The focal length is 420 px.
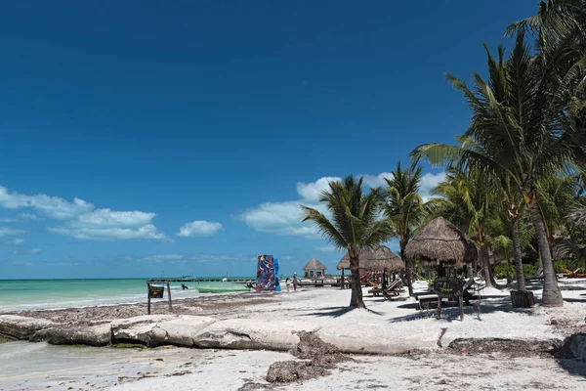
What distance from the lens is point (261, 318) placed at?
1462 cm

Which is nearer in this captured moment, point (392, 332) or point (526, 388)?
point (526, 388)

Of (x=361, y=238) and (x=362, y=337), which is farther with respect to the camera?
(x=361, y=238)

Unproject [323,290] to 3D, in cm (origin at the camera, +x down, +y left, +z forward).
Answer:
(812, -262, 3588)

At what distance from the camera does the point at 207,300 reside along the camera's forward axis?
28734mm

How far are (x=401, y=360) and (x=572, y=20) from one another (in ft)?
28.3

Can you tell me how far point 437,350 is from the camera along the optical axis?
7.50m

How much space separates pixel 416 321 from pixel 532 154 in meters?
5.08

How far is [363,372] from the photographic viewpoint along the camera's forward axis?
20.7 feet

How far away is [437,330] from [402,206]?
11546 millimetres

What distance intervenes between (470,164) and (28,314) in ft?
68.0

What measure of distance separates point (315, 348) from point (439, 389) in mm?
3095

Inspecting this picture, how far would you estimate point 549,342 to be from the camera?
705 centimetres

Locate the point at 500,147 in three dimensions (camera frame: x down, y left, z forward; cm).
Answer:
(-127, -544, 1102)

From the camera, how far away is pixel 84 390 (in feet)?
20.8

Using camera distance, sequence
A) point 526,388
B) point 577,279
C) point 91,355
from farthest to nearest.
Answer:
point 577,279 > point 91,355 > point 526,388

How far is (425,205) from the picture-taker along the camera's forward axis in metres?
21.2

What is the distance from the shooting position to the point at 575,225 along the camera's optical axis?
10.6 meters

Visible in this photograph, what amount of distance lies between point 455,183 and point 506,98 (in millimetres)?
10422

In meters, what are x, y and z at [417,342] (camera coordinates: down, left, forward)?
(2.72, -2.30, 7.77)

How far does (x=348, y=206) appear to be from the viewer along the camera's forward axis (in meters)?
12.7

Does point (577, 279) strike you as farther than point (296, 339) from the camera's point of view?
Yes

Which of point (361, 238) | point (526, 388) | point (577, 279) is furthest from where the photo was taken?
point (577, 279)
